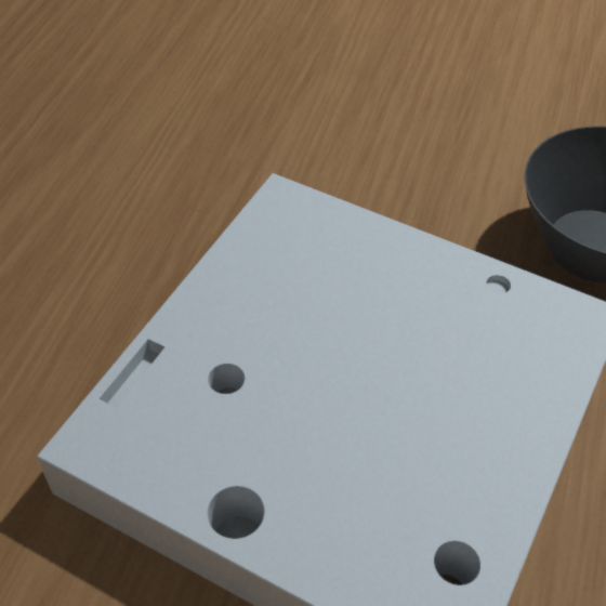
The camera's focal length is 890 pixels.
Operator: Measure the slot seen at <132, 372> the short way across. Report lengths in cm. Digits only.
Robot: 1.0
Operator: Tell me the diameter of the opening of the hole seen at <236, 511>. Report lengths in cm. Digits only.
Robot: 2.3
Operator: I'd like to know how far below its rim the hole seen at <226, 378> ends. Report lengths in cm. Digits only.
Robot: 2.0
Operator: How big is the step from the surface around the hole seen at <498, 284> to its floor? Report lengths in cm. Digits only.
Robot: 0.4
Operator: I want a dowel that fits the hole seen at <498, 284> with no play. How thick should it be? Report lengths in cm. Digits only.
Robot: 1.2
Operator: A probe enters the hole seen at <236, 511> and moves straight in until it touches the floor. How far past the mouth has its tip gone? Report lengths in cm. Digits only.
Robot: 2.9
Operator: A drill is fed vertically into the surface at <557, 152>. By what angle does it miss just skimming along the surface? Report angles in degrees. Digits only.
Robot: 23
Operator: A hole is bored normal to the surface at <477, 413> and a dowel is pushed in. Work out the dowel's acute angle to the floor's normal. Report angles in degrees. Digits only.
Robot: 0
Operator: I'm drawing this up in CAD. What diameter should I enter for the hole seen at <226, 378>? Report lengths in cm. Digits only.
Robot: 1.7
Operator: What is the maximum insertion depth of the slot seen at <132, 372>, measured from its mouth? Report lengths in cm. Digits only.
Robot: 0.9
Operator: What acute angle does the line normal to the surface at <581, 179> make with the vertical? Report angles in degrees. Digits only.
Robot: 61
